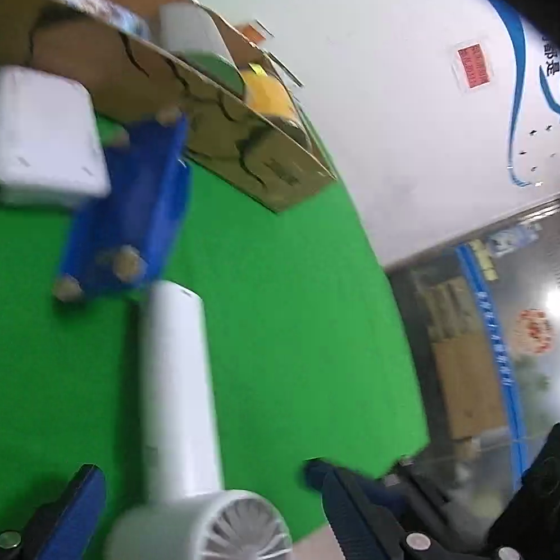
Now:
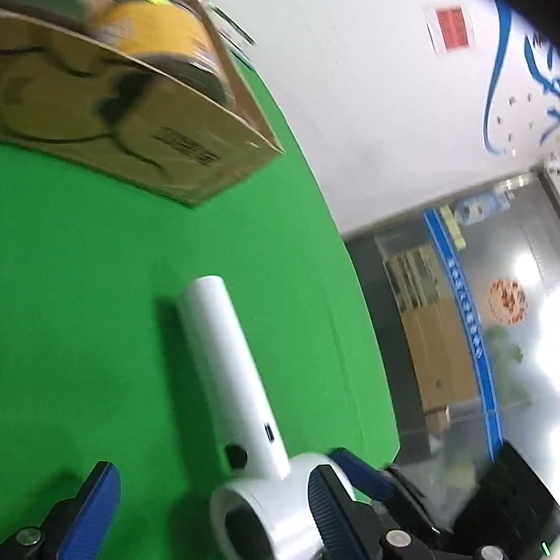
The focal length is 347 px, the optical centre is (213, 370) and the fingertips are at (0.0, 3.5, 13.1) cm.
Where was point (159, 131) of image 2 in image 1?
[268, 161]
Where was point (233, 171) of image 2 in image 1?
[305, 190]
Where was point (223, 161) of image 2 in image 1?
[300, 183]
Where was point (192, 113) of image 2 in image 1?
[288, 153]
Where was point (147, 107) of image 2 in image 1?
[264, 145]
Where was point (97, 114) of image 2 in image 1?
[238, 149]
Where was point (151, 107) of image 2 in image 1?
[266, 146]
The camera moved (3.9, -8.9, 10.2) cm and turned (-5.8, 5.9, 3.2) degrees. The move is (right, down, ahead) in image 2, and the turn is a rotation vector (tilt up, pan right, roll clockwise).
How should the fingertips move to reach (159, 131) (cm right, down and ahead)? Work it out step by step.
Match in image 1: (268, 161)
Lens distortion: too large to triangulate
Depth ≈ 13.4 cm
Right of the camera ≈ -2.6 cm
Down from the camera ≈ -11.3 cm
From the fingertips = (right, down, depth) − fingertips = (-2.6, -11.3, 13.4) − (0.0, 3.5, 13.1) = (-2.6, -14.8, 0.3) cm
Would the fingertips close on that exact spot? no
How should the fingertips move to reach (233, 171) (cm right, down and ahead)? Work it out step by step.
Match in image 1: (305, 190)
Lens distortion: too large to triangulate
Depth ≈ 18.0 cm
Right of the camera ≈ 1.2 cm
Down from the camera ≈ -11.8 cm
From the fingertips = (right, down, depth) − fingertips = (1.2, -11.8, 18.0) − (0.0, 3.5, 13.1) = (1.2, -15.3, 4.9) cm
Would the fingertips close on that exact spot? no
